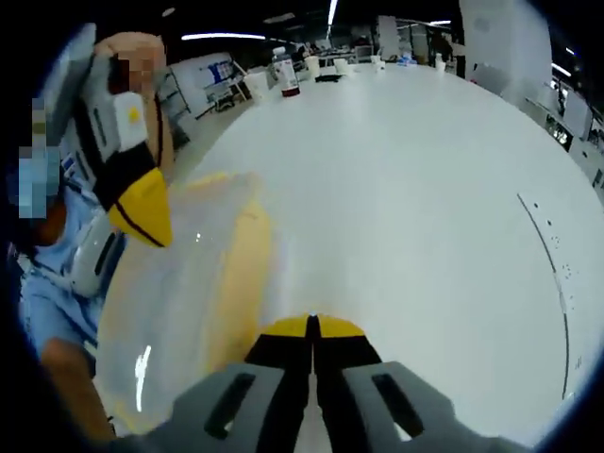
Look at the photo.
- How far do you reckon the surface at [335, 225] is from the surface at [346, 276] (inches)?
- 2.1 in
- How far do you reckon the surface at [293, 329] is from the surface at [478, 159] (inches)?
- 11.8 in
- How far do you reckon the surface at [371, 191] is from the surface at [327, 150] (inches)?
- 4.3 in
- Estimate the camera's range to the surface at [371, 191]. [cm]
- 20.4 cm
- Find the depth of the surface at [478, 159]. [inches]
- 7.6 in
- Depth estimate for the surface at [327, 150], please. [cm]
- 27.5 cm
